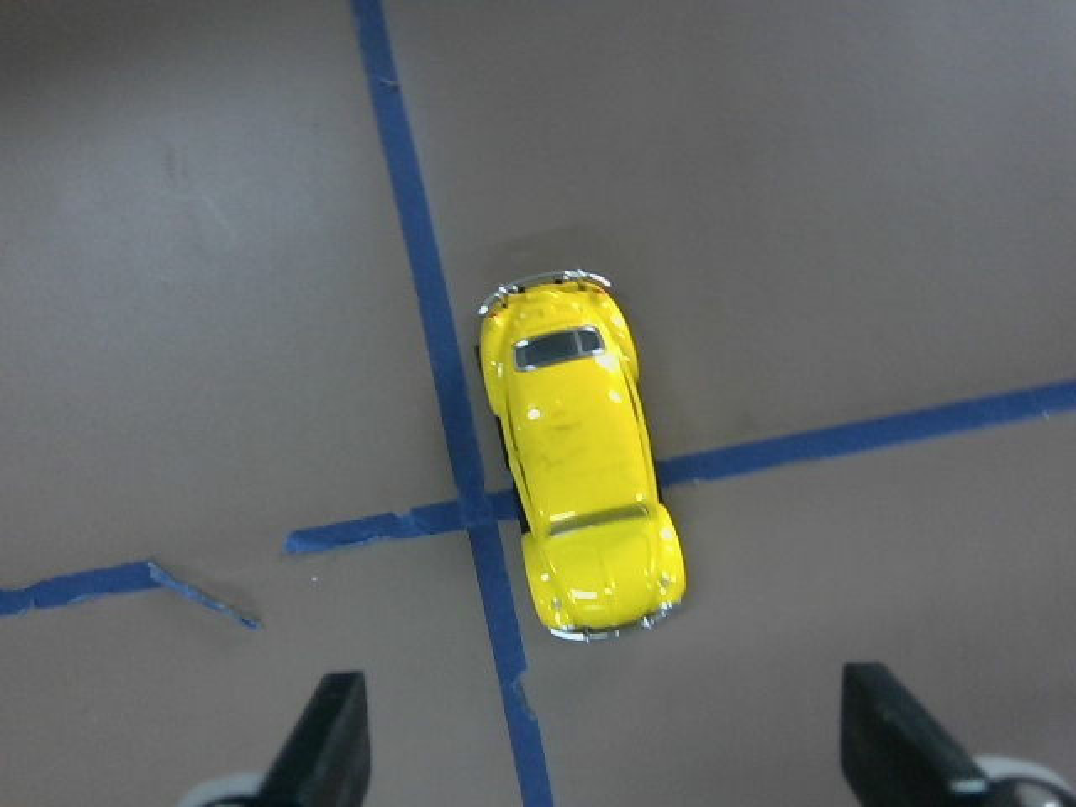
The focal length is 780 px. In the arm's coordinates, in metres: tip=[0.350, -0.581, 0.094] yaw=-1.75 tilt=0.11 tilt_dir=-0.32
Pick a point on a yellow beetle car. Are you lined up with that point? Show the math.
Yellow beetle car: pixel (602, 559)
Spot straight below the gripper: (580, 607)
Error right in the picture ≈ 0.007 m
Error up in the picture ≈ 0.014 m
Picture right, in the arm's axes = (cos(yaw), sin(yaw)) = (cos(-1.75), sin(-1.75)) = (-0.178, -0.984)
Picture up, in the arm's axes = (-sin(yaw), cos(yaw)) = (0.984, -0.178)
Move = error right × picture right + error up × picture up = 0.007 × (-0.178, -0.984) + 0.014 × (0.984, -0.178) = (0.013, -0.009) m
New position = tip + move = (0.350, -0.581) + (0.013, -0.009) = (0.363, -0.590) m
Distance to move = √(0.013² + (-0.009)²) = 0.016 m
Lined up (within 0.02 m)? 0.016 < 0.02, so yes
